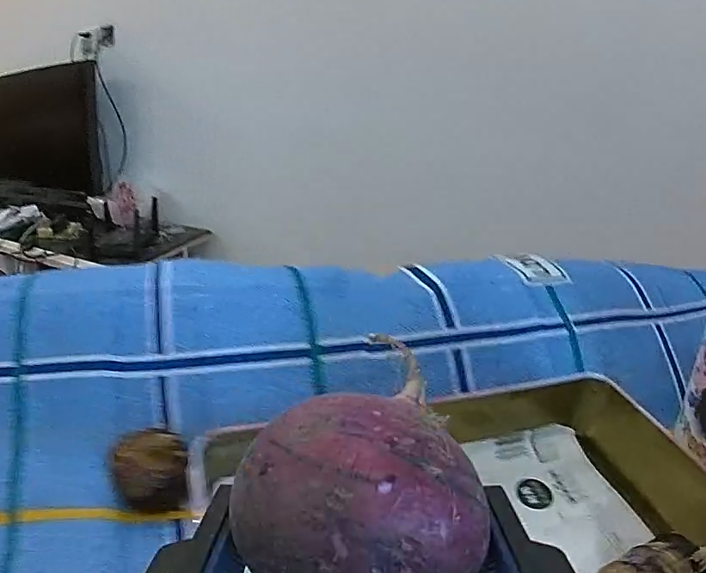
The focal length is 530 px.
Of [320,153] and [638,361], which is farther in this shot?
[320,153]

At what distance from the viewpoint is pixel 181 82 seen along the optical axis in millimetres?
1402

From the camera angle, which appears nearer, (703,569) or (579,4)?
(703,569)

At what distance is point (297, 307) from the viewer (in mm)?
276

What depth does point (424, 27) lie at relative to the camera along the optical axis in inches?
42.93

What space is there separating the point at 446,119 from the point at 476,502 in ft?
3.801

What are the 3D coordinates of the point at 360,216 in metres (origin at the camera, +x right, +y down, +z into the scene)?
(0.019, -0.178, 1.324)

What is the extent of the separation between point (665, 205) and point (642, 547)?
3.419 ft

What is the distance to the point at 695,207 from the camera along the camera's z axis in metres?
0.960

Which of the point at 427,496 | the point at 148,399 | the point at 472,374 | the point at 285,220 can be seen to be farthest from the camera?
the point at 285,220

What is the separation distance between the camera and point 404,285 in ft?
0.980

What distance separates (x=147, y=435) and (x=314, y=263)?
1223 mm

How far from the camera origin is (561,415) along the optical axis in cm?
25.4

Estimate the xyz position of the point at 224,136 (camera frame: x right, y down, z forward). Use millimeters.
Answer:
(-352, -426, 1406)

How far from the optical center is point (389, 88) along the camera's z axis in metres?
1.177

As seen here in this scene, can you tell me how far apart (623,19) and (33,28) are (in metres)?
1.918

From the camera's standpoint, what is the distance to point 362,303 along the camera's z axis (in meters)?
0.285
